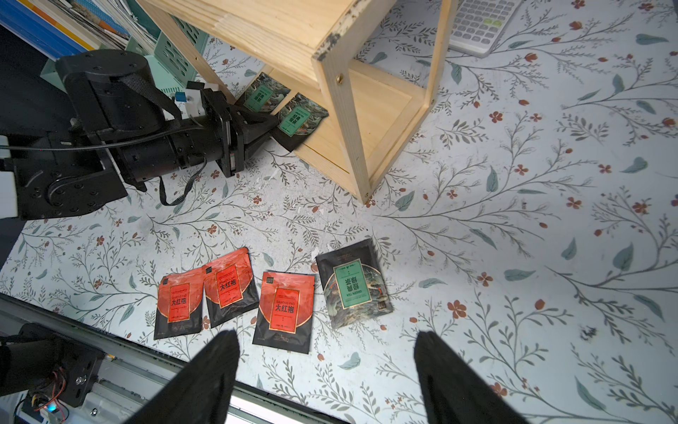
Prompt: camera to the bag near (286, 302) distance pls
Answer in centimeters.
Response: about 32.4 centimeters

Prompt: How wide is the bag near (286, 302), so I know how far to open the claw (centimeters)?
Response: about 7.7 centimeters

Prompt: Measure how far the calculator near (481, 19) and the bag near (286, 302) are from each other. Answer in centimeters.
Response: about 49.7 centimeters

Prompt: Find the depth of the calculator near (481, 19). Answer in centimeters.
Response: about 37.1 centimeters

